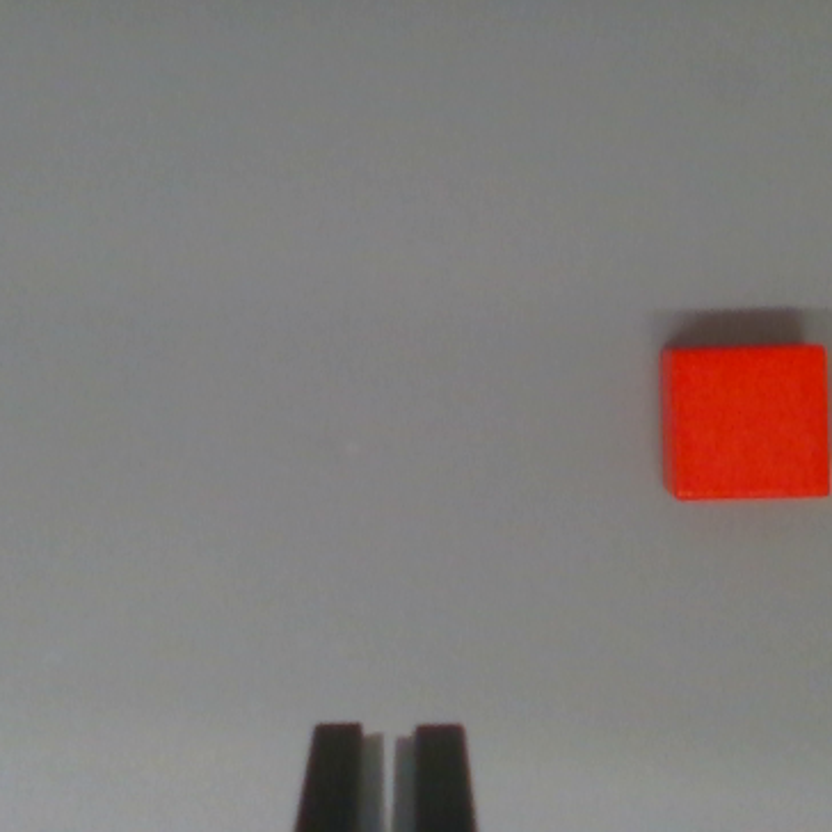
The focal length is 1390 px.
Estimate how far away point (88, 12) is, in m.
0.430
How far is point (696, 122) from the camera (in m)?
0.427
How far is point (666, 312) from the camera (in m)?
0.428
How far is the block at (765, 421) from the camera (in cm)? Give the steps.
Physical size: about 4.8 cm
Edge pixels: (663, 424), (829, 420)
Size in the image = sqrt((829 - 663)^2 + (424 - 420)^2) = 166 px
Depth = focal length * physical size / size in the image = 1390 * 4.8 / 166 = 40.2 cm
